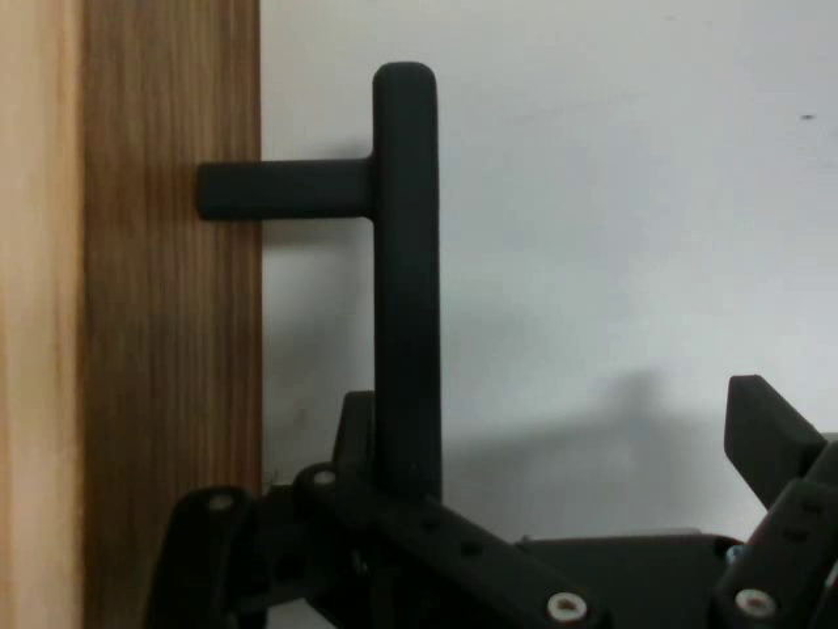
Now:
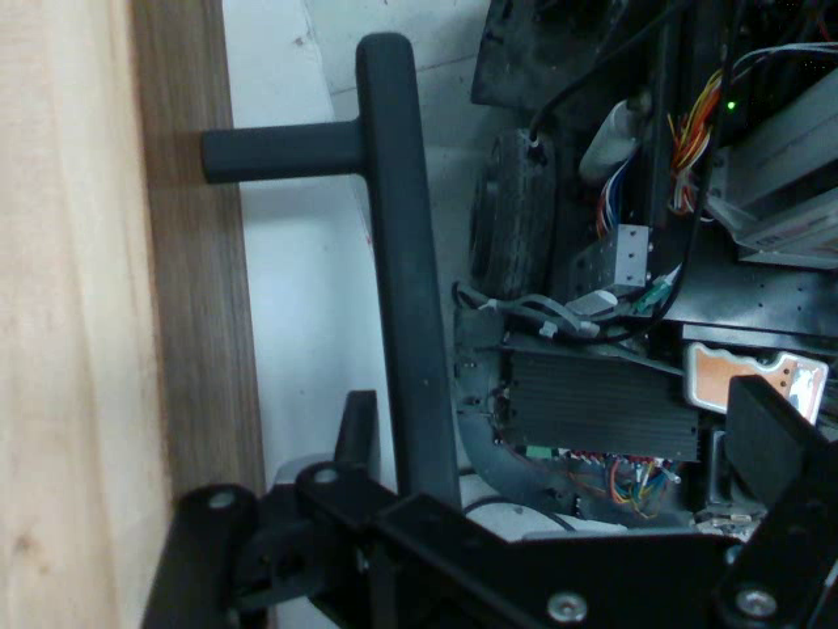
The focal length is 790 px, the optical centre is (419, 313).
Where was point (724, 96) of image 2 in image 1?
out of view
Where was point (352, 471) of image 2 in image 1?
on the gripper
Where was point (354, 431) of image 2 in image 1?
on the gripper
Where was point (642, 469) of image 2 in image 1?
out of view
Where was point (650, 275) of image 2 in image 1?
out of view
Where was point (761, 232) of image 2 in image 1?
out of view
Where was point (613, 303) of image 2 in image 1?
out of view
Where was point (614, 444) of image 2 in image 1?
out of view
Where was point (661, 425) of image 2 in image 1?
out of view
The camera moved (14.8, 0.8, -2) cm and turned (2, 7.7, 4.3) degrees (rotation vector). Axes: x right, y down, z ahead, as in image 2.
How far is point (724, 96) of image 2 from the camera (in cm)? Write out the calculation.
In image 1: out of view, so can't triangulate
Estimated depth: about 48.2 cm
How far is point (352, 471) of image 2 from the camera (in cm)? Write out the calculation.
In image 1: it moves with the camera, so can't triangulate
Estimated depth: about 14.0 cm
